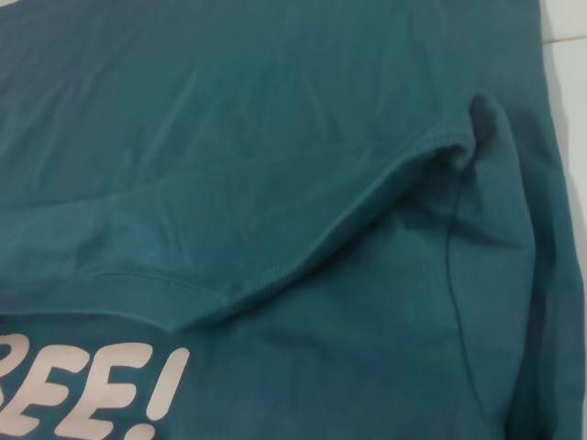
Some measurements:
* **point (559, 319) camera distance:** 22.1 cm
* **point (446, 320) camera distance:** 23.4 cm
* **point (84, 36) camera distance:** 46.8 cm
